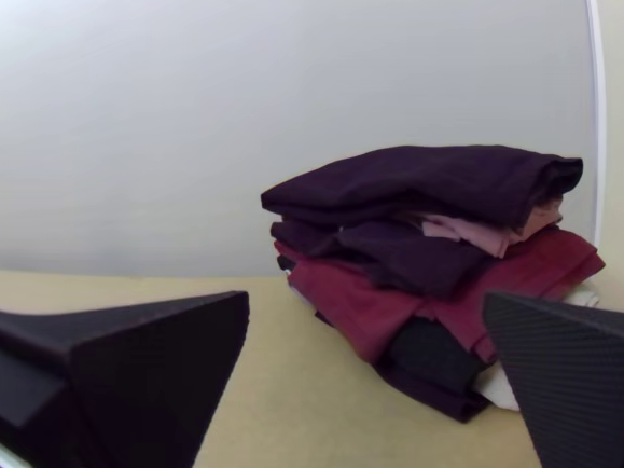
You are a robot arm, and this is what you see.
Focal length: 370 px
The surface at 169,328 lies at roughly 71 millimeters from the camera.
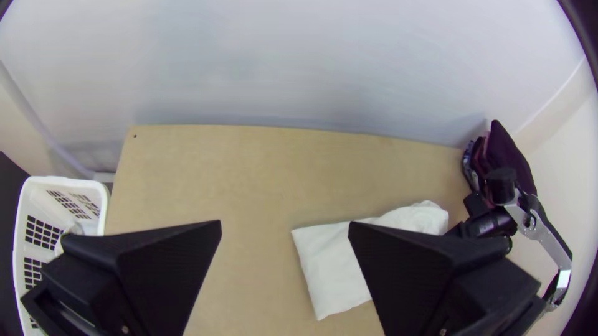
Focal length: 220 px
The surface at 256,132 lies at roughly 425 millimeters from the camera.
